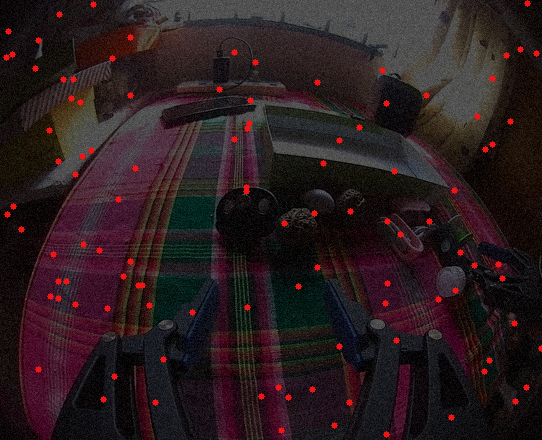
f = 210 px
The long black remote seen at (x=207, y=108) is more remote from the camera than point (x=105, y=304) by 7.5in.
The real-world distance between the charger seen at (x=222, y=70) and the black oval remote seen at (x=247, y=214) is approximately 17.1in.
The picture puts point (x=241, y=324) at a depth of 4.5in.
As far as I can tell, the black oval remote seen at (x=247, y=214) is 5.6in from the camera.
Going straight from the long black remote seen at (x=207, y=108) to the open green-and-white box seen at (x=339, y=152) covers 8.8in.
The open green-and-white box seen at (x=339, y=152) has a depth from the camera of 10.1in.
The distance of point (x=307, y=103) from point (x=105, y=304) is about 19.8in.
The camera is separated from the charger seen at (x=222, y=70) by 14.5in.
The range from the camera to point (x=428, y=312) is 5.0in.
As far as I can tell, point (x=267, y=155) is 7.6in from the camera.
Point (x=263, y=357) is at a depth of 4.0in.
